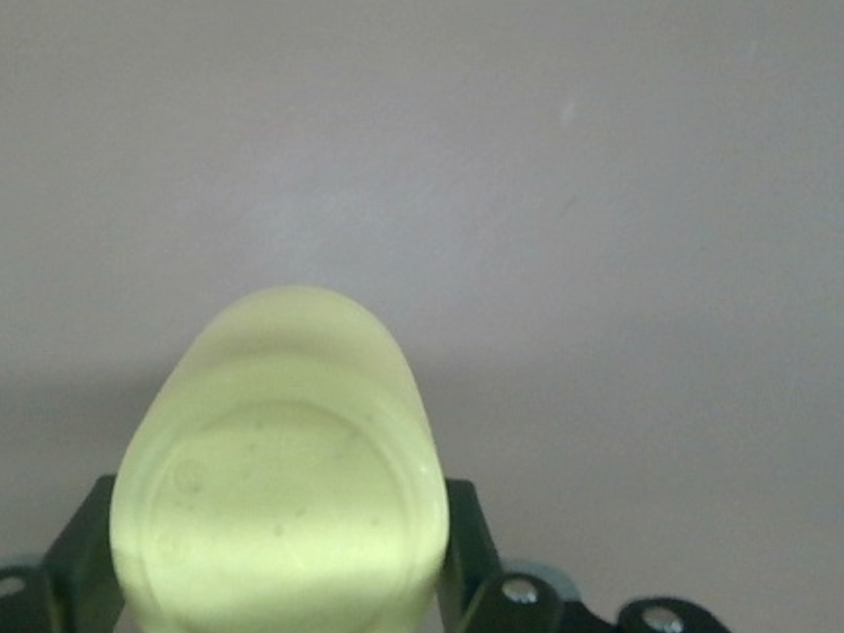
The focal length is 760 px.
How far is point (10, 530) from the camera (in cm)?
33.0
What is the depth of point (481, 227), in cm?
34.8
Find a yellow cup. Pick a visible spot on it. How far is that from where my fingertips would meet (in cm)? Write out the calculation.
Where the fingertips would meet: at (291, 514), depth ~ 16.4 cm
Yellow cup: at (282, 510), depth ~ 12.3 cm
Ahead = object depth - fingertip depth = 12.3 - 16.4 = -4.1 cm
Right of the fingertips ~ 0.1 cm
Down from the fingertips ~ -1.6 cm
Total distance = sqrt(ahead**2 + right**2 + down**2) = sqrt((-4.1)**2 + 0.1**2 + (-1.6)**2) = 4.4 cm
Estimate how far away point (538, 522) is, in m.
0.336
